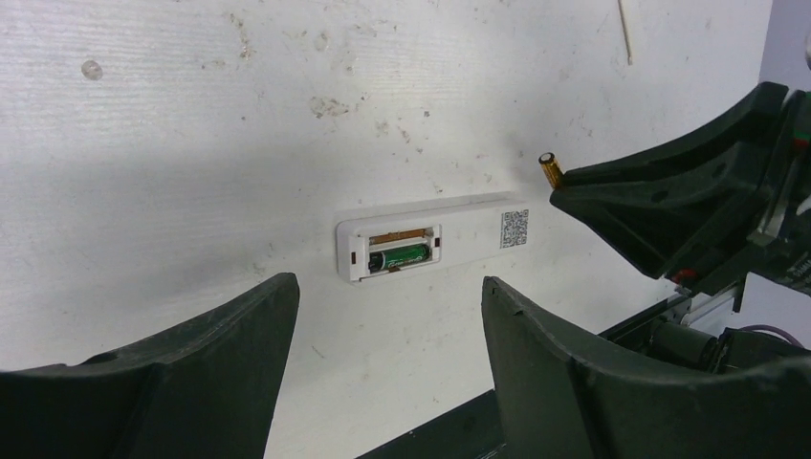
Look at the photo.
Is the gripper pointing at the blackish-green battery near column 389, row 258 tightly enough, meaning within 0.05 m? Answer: nope
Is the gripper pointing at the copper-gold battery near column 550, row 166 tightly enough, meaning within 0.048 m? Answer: nope
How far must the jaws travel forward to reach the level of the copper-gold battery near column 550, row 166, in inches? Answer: Close to 4.8 in.
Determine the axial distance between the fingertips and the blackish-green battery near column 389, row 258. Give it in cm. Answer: Approximately 5.8 cm.
